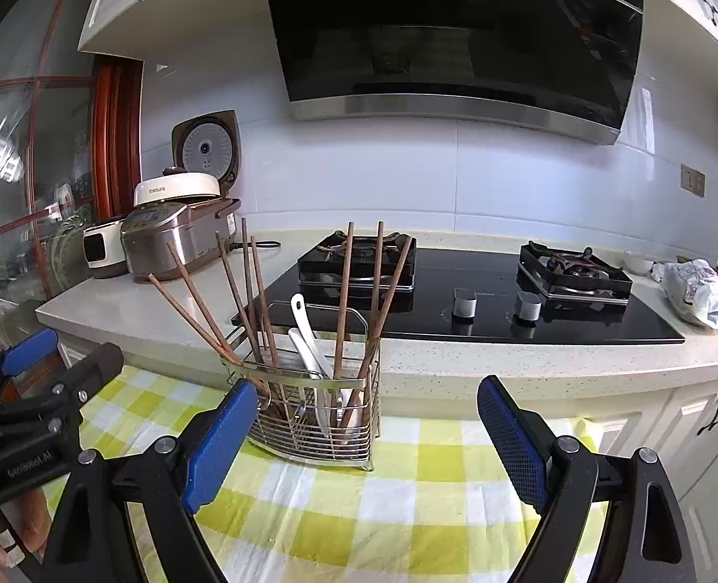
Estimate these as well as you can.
The table @ (417, 520) — depth?
=> 244 mm
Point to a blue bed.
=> not found
Find a rack. Give the pixel, then the depth in millimetres.
=> (312, 421), 296 mm
